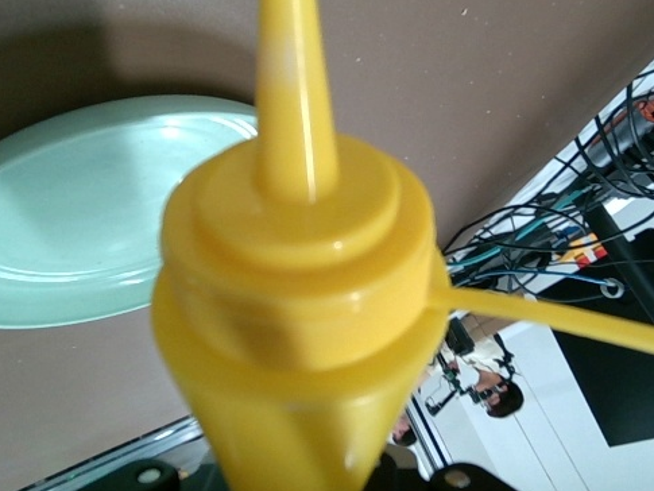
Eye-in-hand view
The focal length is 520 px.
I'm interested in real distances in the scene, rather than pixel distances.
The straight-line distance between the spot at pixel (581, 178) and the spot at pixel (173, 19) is 70.5 centimeters.
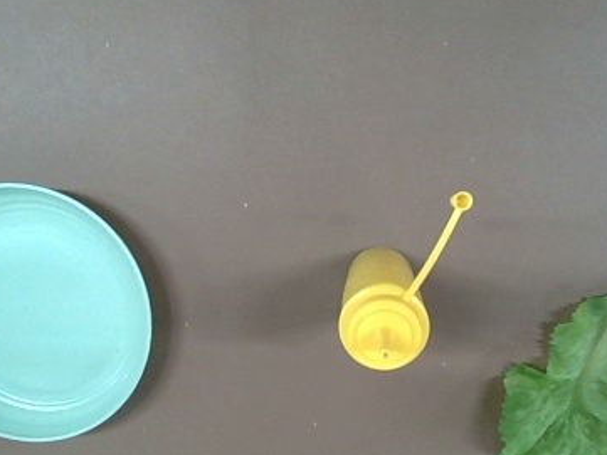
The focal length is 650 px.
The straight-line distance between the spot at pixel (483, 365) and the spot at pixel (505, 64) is 21.6 centimeters.
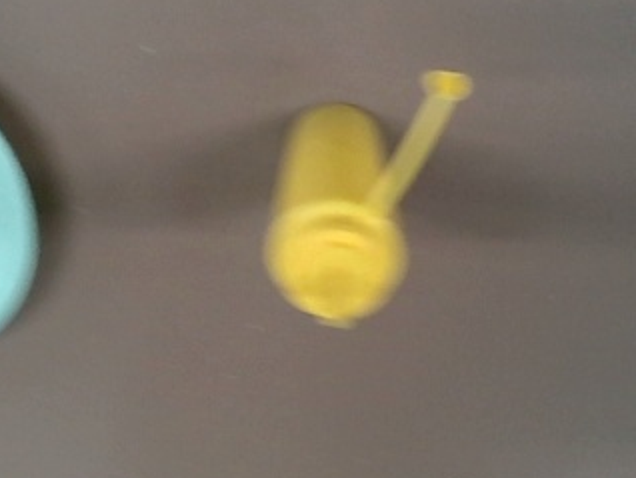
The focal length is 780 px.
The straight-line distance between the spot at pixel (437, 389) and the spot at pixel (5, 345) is 27.4 centimeters.
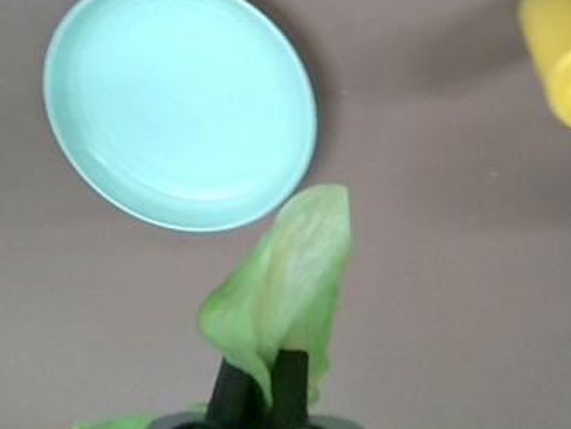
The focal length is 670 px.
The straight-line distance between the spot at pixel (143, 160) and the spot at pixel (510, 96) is 28.0 centimeters.
